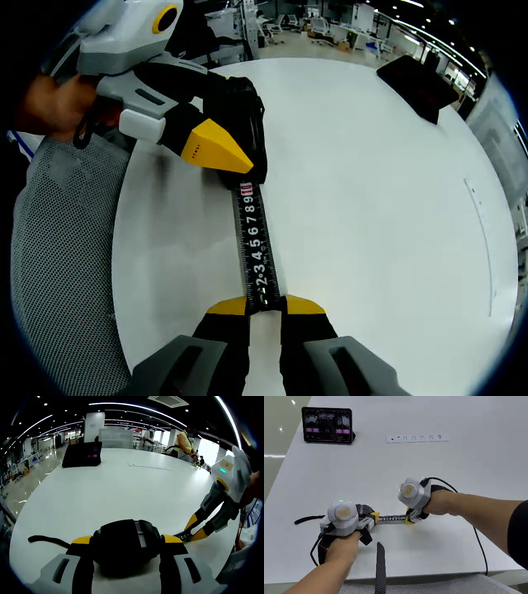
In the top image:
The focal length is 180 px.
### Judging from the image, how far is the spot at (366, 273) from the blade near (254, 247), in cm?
10.0 cm

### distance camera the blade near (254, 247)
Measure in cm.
11.8 cm

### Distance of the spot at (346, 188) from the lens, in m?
0.161 m

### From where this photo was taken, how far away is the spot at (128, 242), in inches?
6.0 in

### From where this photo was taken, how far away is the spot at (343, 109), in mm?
213 mm

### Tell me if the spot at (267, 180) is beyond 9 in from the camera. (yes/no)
No

